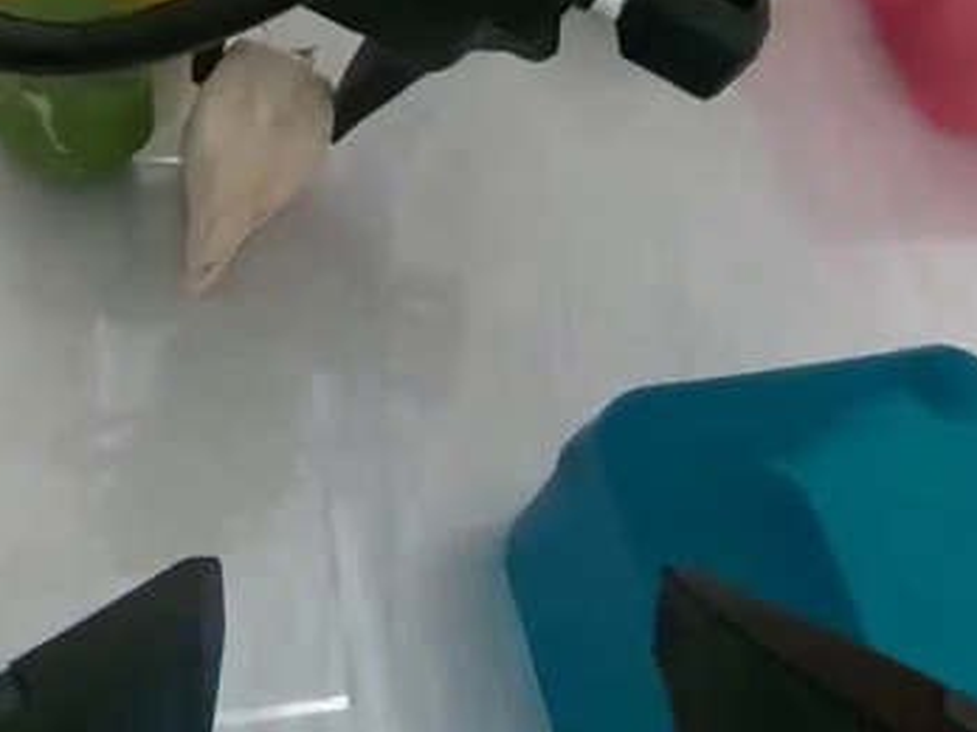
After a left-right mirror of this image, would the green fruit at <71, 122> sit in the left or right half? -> right
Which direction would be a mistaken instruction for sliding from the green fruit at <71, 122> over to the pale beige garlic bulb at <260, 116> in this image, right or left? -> left
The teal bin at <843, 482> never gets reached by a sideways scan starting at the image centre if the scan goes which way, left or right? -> left
